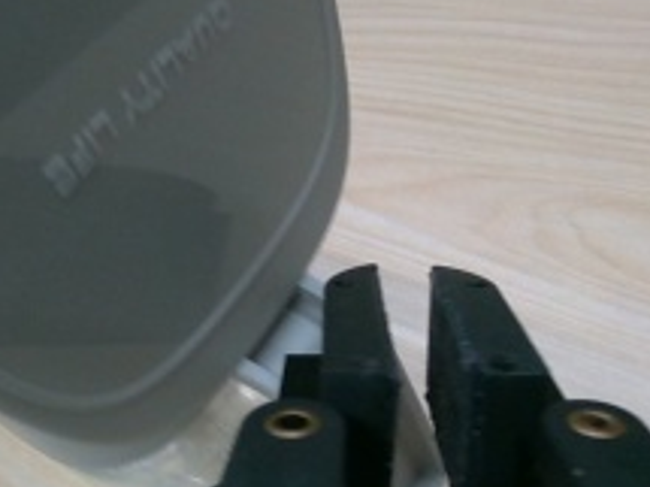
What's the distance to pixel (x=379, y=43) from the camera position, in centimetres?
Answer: 33.4 centimetres.
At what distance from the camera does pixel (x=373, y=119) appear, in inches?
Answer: 11.6 inches.
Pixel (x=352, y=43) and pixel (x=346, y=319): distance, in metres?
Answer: 0.277 metres.
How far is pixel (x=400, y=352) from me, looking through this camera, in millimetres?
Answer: 210 millimetres.
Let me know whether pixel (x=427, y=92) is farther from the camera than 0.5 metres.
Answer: No.
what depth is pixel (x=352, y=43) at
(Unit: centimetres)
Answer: 34.2 centimetres.
